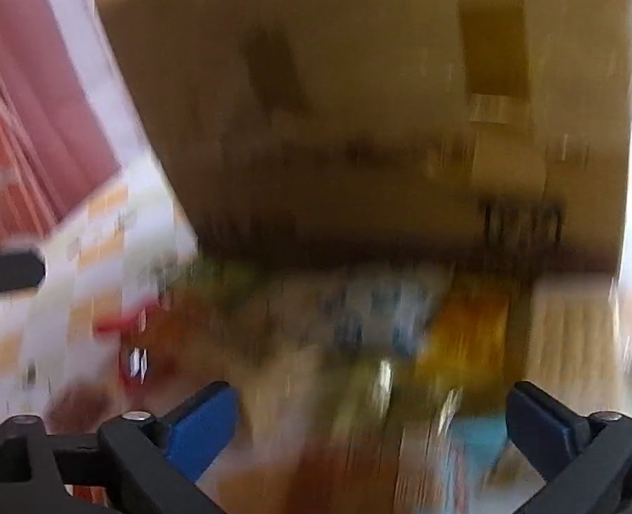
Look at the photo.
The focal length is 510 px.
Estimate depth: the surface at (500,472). 7.5 in
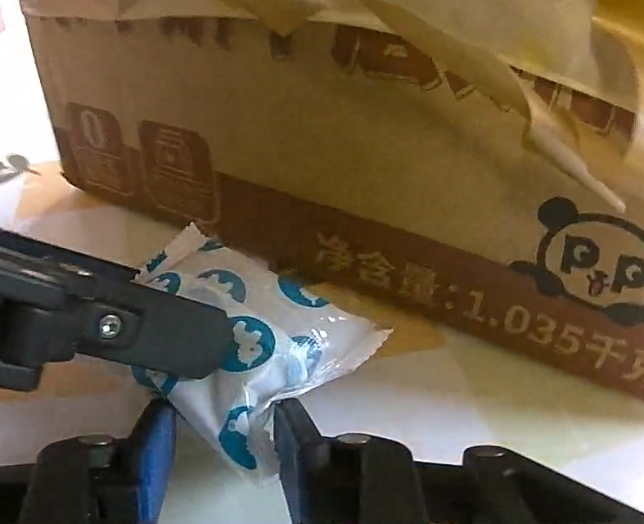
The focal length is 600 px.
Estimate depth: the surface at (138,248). 9.6 in
